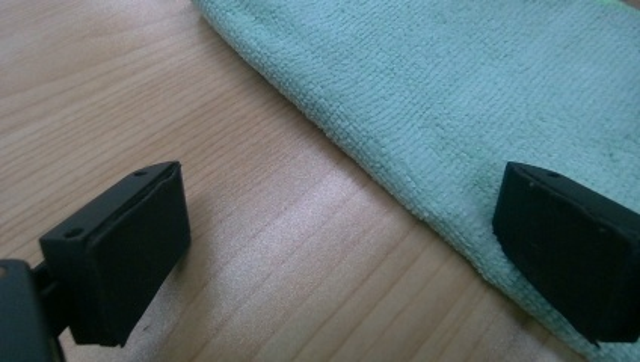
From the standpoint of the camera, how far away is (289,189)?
10.3cm

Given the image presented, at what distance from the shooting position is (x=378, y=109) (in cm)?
9.7

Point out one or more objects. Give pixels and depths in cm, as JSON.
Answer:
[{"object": "green cloth", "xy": [468, 91], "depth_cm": 10.4}]

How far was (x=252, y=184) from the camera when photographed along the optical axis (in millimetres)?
103

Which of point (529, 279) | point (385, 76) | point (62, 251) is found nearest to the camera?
point (62, 251)

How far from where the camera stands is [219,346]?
0.279 ft

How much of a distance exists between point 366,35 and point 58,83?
4.36 inches

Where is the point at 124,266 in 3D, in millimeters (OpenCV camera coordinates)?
(-38, 17, 63)

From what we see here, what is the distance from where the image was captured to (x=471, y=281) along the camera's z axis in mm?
93

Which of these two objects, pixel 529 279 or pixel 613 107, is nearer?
pixel 529 279

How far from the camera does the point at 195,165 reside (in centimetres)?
10.6

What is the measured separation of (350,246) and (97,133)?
0.302 feet

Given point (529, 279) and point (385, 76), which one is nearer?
point (529, 279)

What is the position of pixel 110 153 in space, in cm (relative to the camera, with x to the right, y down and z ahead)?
(-6.9, -0.9, 10.7)

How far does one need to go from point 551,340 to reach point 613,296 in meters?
0.04

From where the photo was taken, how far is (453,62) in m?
0.11

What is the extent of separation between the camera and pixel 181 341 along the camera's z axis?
0.09 metres
